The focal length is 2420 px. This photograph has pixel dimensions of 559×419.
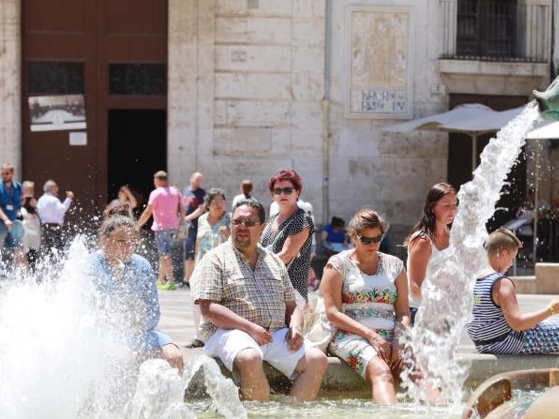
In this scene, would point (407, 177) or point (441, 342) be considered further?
point (407, 177)

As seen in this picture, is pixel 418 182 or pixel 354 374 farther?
pixel 418 182

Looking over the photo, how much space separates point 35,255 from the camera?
31148 millimetres

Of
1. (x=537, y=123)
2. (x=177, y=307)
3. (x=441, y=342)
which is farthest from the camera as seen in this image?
(x=537, y=123)

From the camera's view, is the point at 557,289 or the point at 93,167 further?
the point at 93,167

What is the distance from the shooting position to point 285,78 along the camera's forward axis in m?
36.1

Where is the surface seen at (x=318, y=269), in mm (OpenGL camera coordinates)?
(519, -795, -32121)

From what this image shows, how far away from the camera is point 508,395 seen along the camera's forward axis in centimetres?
1018

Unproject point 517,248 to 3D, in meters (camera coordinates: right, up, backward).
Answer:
(1.42, -0.23, -14.41)

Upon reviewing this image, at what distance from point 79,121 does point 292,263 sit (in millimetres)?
20989

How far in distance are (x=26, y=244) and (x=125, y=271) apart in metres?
17.5

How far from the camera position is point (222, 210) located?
84.9ft

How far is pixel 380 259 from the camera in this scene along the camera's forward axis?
14.0 m

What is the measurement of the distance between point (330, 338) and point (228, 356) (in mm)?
928

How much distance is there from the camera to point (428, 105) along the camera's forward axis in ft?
120

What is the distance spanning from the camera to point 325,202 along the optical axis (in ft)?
119

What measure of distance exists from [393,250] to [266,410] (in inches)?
913

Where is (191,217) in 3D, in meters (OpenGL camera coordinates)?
(-1.09, -0.09, -30.17)

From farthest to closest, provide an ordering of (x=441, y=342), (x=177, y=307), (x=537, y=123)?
(x=537, y=123), (x=177, y=307), (x=441, y=342)

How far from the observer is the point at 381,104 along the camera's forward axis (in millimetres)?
36233

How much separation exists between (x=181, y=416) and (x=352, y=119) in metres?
25.0

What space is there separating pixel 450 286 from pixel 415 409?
1089mm

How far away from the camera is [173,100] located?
118ft
